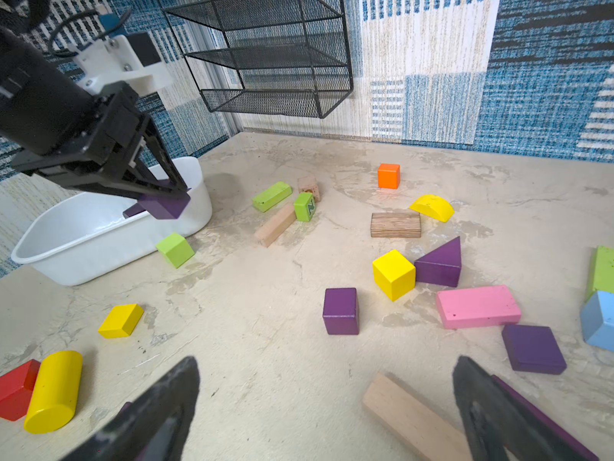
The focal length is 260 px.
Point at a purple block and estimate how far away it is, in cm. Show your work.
Location: (340, 301)
Edges: (323, 311), (358, 311)
Span in pixels = 358 − 323 = 35 px
Actual span ≈ 3.1 cm
Depth = focal length × actual span / span in pixels = 260 × 3.1 / 35 = 23.0 cm
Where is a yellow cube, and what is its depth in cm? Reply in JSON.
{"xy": [393, 269], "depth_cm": 25.1}
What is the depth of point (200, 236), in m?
0.399
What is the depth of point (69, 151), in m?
0.181
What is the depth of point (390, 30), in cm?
44.5
